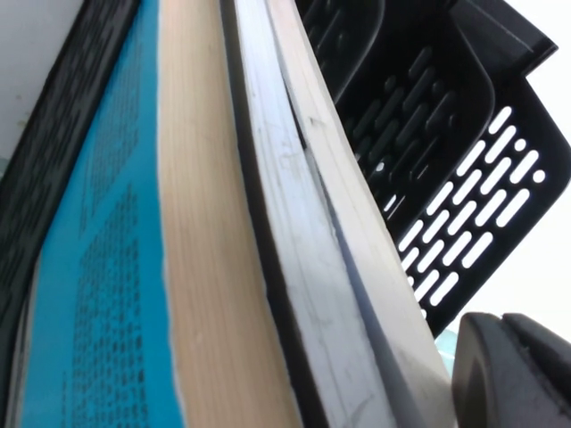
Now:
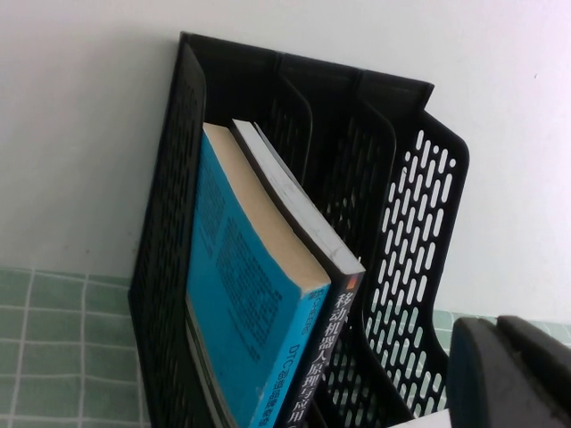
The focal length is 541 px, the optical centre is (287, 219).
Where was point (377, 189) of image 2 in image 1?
[425, 180]
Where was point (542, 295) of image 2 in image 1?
hidden
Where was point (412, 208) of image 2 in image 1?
[446, 211]
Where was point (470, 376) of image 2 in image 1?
on the gripper
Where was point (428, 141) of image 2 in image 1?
[513, 127]
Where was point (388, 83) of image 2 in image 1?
[499, 15]
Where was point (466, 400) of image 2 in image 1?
on the gripper
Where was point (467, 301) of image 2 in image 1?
hidden
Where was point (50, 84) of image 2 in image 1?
out of view
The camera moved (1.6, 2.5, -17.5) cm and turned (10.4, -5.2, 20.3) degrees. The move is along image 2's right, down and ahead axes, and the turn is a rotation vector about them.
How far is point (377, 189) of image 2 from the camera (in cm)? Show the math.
In image 1: (425, 180)
Lens distortion: small
Without the rotation = (425, 180) rotated by (-10.4, 5.2, -20.3) degrees = (472, 221)
Disparity in x = 472 - 377 = 95 px
Pixels from centre = 472 - 287 = 185 px
Depth = (focal length · move right - pixels from centre · move ahead) / disparity = (541 · 1.6 - 185 · (-17.5)) / 95 = (865.6 - (-3237.5)) / 95 = 4103.1 / 95 = 43.2 cm
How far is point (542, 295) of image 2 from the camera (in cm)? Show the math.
In image 1: hidden, so can't triangulate
Estimated depth ≈ 79.0 cm
